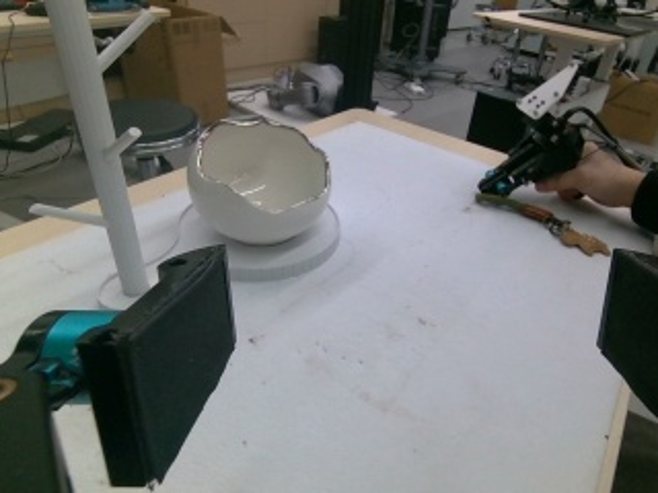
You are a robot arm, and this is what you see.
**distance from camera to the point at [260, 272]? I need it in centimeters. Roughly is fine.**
Estimated at 43 centimeters.

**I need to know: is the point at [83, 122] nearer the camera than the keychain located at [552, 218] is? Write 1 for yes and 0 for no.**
1

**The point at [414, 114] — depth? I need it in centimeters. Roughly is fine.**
It's 304 centimeters away.

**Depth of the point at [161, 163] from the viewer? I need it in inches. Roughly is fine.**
Somewhere near 52 inches.

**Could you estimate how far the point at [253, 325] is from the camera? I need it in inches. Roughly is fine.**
The camera is 15 inches from the point at [253, 325].

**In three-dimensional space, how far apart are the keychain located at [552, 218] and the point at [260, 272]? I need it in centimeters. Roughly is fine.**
Roughly 38 centimeters.

